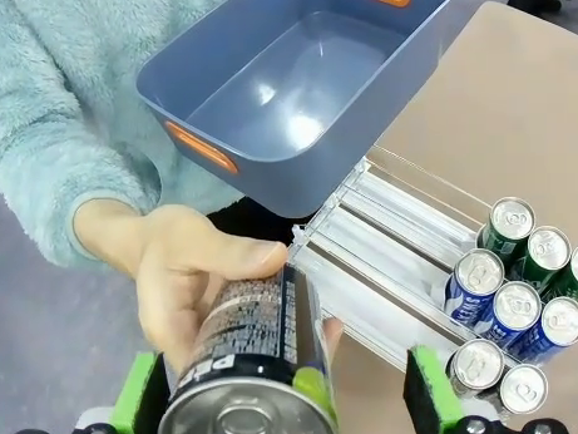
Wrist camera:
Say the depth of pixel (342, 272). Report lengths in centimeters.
60.8
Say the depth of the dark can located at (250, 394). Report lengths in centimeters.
11.2
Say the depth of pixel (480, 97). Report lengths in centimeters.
70.5
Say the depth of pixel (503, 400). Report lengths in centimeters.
38.0
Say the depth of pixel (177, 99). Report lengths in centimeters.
44.0
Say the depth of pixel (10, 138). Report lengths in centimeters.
35.7
